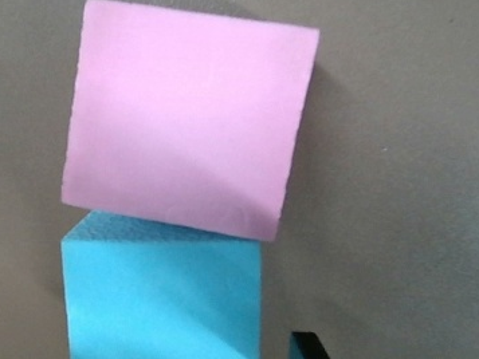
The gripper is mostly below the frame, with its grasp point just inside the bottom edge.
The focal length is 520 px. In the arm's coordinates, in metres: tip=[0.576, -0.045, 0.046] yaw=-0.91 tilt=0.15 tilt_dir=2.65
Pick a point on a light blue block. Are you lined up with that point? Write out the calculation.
Light blue block: pixel (161, 328)
Where the gripper would land: (136, 357)
Gap right in the picture ≈ 0.010 m
Gap up in the picture ≈ 0.013 m
Picture right, in the arm's axes = (cos(yaw), sin(yaw)) = (cos(-0.91), sin(-0.91)) = (0.614, -0.790)
Picture up, in the arm's axes = (-sin(yaw), cos(yaw)) = (0.790, 0.614)
Move = gap right * picture right + gap up * picture up = 0.010 * (0.614, -0.790) + 0.013 * (0.790, 0.614) = (0.016, 0.000) m
Target = tip + move = (0.576, -0.045) + (0.016, 0.000) = (0.592, -0.045) m
Distance to move = sqrt(0.016^2 + 0.000^2) = 0.016 m
Lined up (within 0.02 m)? 0.016 < 0.02, so yes
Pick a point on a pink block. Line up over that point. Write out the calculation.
Pink block: pixel (189, 135)
Where the gripper would land: (136, 357)
Gap right in the picture ≈ 0.019 m
Gap up in the picture ≈ 0.071 m
Picture right, in the arm's axes = (cos(yaw), sin(yaw)) = (cos(-0.91), sin(-0.91)) = (0.614, -0.790)
Picture up, in the arm's axes = (-sin(yaw), cos(yaw)) = (0.790, 0.614)
Move = gap right * picture right + gap up * picture up = 0.019 * (0.614, -0.790) + 0.071 * (0.790, 0.614) = (0.068, 0.029) m
Target = tip + move = (0.576, -0.045) + (0.068, 0.029) = (0.644, -0.016) m
Distance to move = sqrt(0.068^2 + 0.029^2) = 0.074 m
Already lined up (within 0.02 m)? 0.074 >= 0.02, so no
